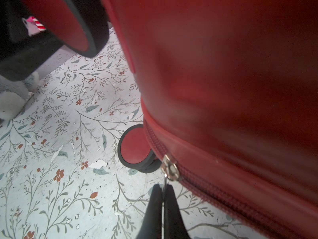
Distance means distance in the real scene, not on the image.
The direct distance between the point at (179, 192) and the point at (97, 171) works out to 137 millimeters.
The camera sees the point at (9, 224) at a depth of 210 millimeters.
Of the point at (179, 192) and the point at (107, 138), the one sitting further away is the point at (107, 138).
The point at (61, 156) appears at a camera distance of 257 millimeters.
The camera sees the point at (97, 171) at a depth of 224 millimeters.
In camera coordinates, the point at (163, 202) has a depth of 80 millimeters.
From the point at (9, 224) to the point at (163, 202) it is 282 millimeters.
